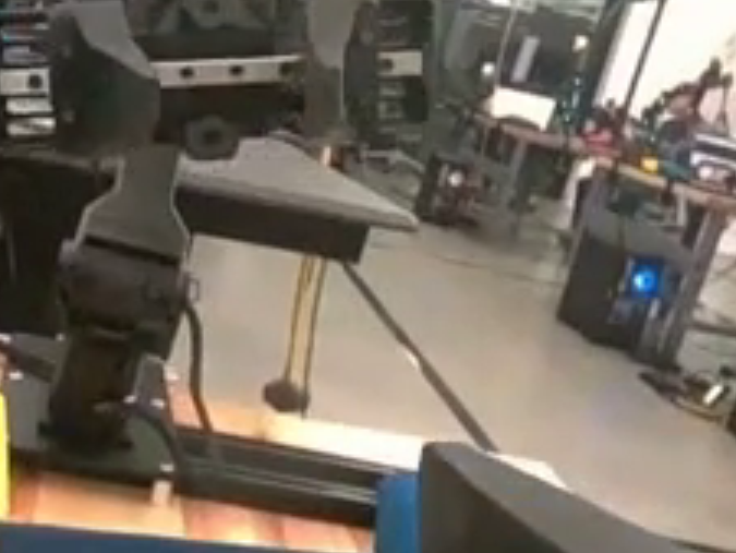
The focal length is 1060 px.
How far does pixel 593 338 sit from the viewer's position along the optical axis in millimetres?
5359

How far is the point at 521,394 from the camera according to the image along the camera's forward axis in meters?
4.277

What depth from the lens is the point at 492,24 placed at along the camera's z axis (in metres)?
5.922

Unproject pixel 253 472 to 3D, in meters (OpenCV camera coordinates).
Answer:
(-0.080, 0.134, 0.721)

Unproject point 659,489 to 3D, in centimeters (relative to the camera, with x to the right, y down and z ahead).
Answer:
(90.4, 68.9, 368.3)

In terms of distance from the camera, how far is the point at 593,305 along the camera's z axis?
210.45 inches

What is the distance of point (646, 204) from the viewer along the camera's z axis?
5.521m

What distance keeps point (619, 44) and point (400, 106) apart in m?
5.692

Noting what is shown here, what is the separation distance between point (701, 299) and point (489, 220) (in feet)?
4.301

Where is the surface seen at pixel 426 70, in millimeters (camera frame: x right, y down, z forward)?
(21, -84, 448)

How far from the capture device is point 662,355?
16.493 ft

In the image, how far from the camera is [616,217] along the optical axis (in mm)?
5439

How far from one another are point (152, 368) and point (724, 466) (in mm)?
3673

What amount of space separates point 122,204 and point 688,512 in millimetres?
3222

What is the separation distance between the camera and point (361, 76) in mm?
434

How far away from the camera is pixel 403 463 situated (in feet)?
2.717
